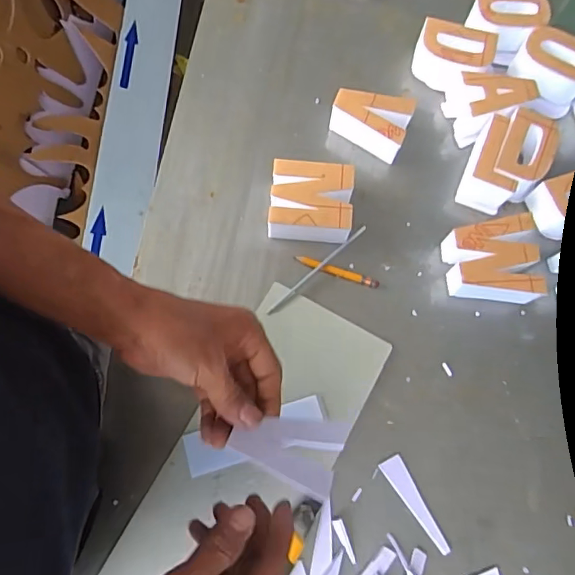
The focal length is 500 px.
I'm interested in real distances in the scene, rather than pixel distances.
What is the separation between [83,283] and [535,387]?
0.433 m

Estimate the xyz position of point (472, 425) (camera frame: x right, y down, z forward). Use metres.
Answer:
(0.183, 0.137, 0.495)

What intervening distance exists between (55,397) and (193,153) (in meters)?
0.316

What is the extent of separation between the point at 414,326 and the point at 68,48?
50.18 inches

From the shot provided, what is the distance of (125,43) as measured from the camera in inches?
55.33

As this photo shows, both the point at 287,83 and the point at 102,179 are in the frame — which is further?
the point at 102,179

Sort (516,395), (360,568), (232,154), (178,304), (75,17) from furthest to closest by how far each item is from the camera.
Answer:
(75,17) → (232,154) → (516,395) → (360,568) → (178,304)

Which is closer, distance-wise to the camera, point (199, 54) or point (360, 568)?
point (360, 568)

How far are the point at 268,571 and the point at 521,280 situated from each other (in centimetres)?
34.4

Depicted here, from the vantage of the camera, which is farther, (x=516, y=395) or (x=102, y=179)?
(x=102, y=179)

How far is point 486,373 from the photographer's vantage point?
1.661ft

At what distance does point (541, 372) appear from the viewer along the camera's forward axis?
505mm

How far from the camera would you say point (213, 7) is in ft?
2.012

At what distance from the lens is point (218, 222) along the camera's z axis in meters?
0.541

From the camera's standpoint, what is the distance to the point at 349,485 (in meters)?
0.470

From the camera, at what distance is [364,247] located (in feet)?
1.743

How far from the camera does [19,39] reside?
3.924ft

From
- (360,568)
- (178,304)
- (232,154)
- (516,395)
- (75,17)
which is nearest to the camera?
(178,304)

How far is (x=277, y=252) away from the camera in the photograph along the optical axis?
20.85 inches

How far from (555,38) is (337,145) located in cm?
27.7

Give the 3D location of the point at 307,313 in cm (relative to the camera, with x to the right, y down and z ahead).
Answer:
(2.0, 2.6, 51.0)

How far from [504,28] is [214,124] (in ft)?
1.153

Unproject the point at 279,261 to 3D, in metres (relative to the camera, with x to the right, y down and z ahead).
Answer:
(-0.009, -0.027, 0.527)
